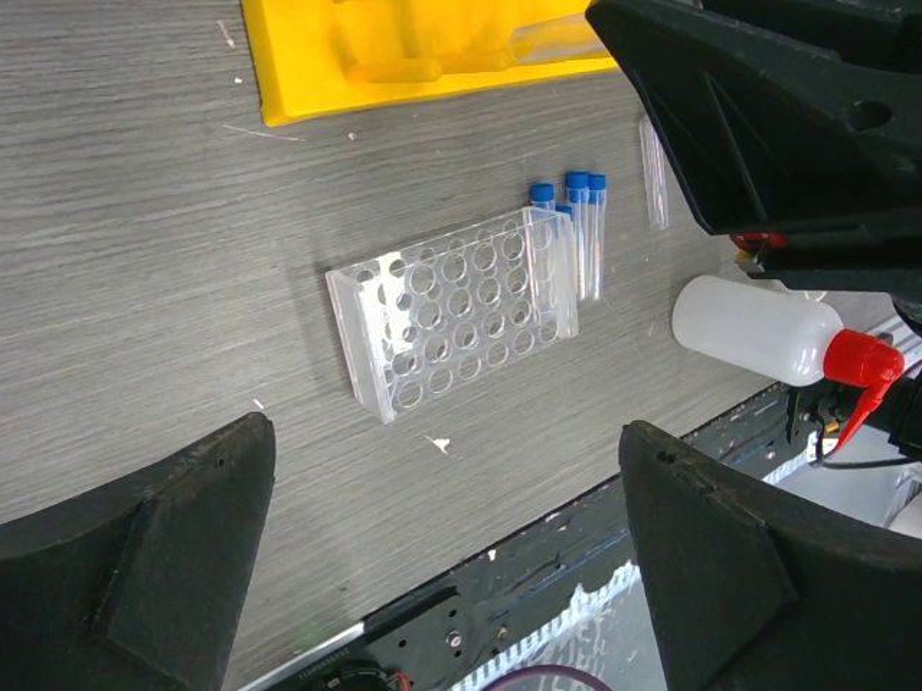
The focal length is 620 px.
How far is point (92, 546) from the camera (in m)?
0.07
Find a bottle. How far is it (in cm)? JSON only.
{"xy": [768, 328], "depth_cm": 41.5}
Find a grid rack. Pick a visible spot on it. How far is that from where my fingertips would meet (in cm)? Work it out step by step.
Where the fingertips would meet: pixel (444, 424), depth ~ 14.9 cm
Grid rack: pixel (457, 305), depth ~ 35.1 cm
Ahead = object depth - fingertip depth = 35.1 - 14.9 = 20.2 cm
Right of the fingertips ~ 0.4 cm
Down from the fingertips ~ -4.2 cm
Straight-line distance = sqrt(ahead**2 + right**2 + down**2) = sqrt(20.2**2 + 0.4**2 + (-4.2)**2) = 20.6 cm
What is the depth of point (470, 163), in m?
0.34
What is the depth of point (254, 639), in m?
0.35
